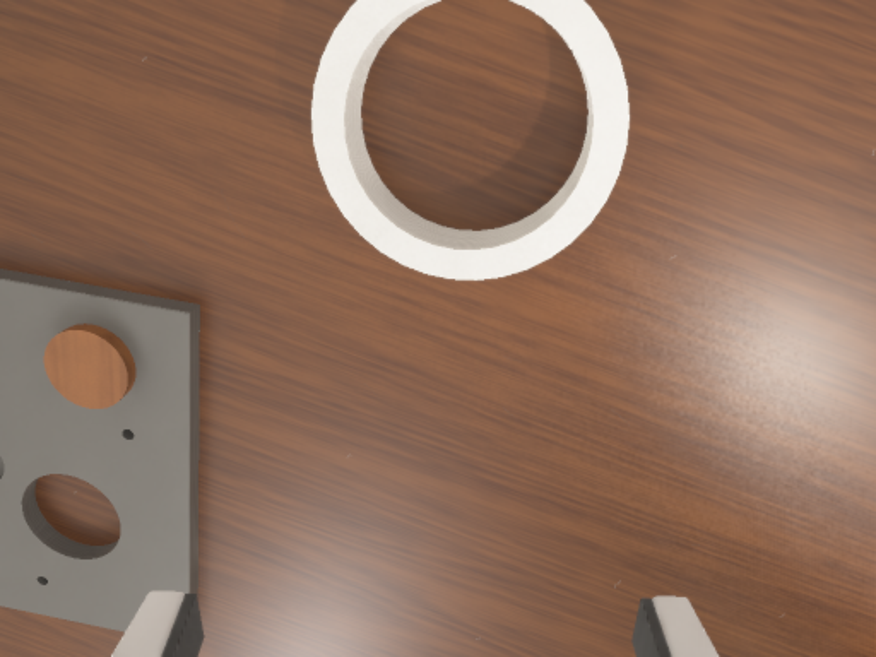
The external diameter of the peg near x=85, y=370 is 3.4 centimeters.
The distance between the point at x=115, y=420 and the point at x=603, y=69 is 22.9 centimeters.
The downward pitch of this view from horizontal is 66°.
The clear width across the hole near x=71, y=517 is 4.6 centimeters.
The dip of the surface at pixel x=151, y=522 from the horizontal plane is 0°.
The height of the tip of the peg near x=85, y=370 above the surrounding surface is 0.6 centimeters.
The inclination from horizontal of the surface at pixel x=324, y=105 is 0°.
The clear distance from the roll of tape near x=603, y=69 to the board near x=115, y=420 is 7.8 centimeters.
